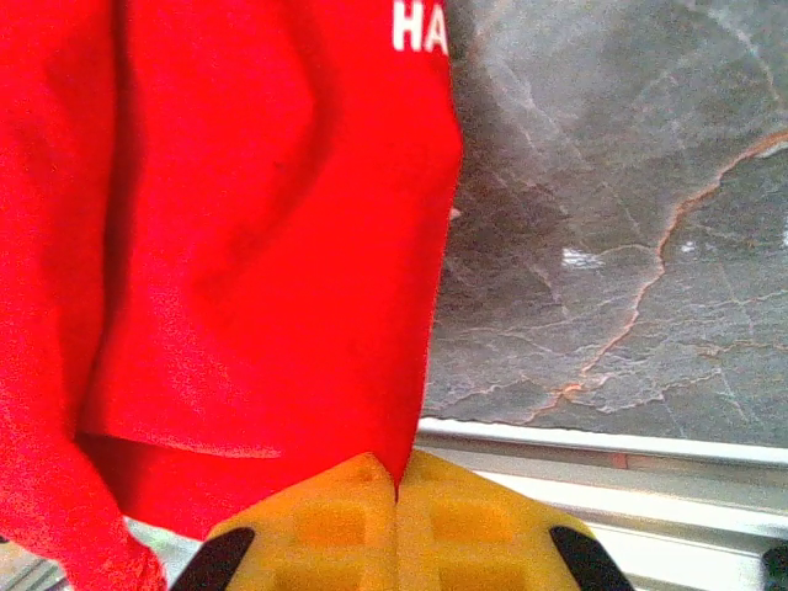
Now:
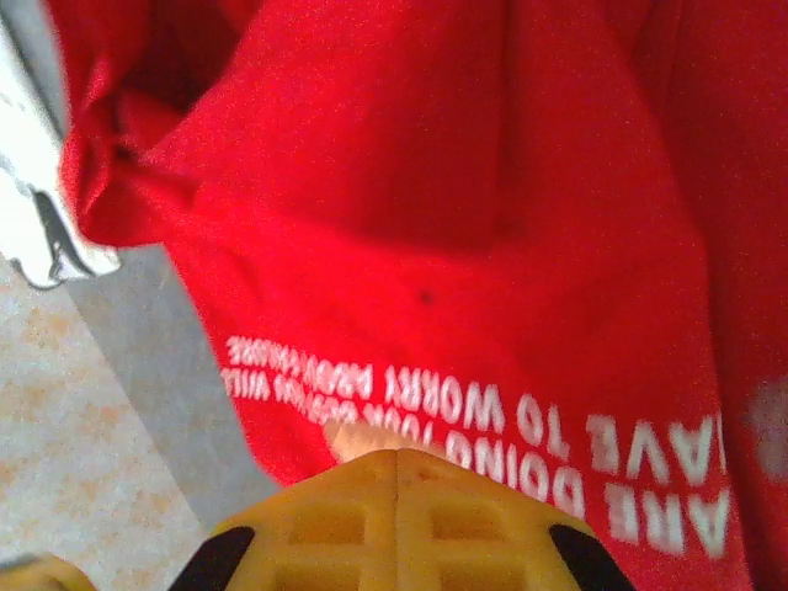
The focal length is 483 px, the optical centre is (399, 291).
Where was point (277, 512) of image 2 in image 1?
on the gripper
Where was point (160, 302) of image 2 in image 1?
out of view
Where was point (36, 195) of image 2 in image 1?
out of view
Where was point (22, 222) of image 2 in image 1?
out of view
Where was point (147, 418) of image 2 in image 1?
out of view
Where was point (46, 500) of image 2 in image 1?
out of view
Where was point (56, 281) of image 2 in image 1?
out of view
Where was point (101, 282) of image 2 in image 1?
out of view
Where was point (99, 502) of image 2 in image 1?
out of view
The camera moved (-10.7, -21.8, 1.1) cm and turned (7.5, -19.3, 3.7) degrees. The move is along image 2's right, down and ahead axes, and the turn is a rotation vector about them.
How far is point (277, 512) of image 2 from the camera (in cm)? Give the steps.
In image 1: it moves with the camera, so can't triangulate
Depth by eye ≈ 6.8 cm
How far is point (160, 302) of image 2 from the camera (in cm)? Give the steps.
In image 1: out of view, so can't triangulate
Depth by eye ≈ 33.2 cm
